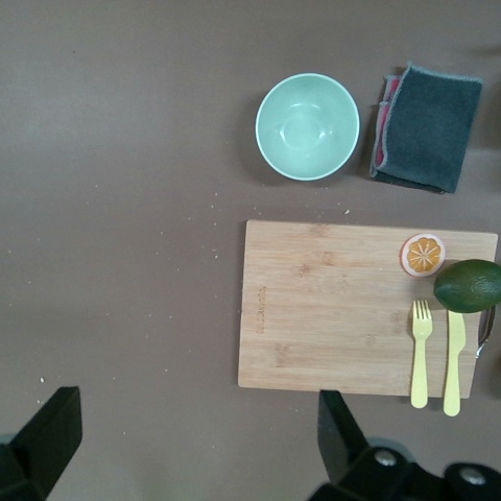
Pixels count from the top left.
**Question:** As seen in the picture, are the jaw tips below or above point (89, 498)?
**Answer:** Above.

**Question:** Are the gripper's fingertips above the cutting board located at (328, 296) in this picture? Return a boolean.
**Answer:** False.

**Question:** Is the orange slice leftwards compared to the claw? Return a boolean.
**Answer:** False

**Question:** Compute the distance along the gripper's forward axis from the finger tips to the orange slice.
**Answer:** 35.9 cm.

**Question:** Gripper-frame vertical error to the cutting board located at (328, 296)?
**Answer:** Down: 4.4 cm.

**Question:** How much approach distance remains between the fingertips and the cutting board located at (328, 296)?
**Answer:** 37.4 cm.

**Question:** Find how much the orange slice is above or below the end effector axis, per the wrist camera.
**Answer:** Up: 2.0 cm.

